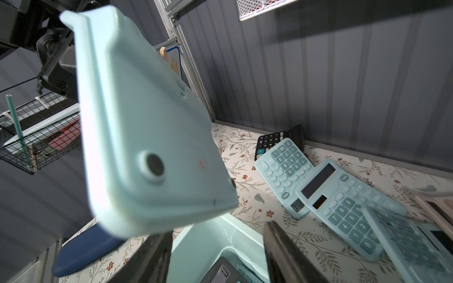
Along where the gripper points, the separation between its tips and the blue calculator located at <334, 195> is 17.9 centimeters.
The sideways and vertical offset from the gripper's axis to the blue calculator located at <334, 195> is 23.0 centimeters right and 15.0 centimeters down.
